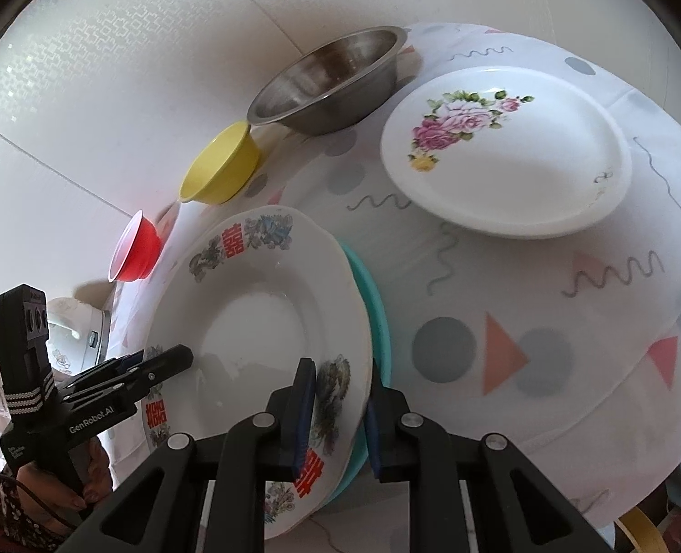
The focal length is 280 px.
Is point (361, 503) further back in the scene than point (107, 358)? Answer in JSON.
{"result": false}
How far is the patterned tablecloth located at (547, 292) from where the picture was taken (metres)? Roughly is fine. Answer in JSON.
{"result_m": 0.10}
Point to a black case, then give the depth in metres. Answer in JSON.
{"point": null, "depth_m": null}
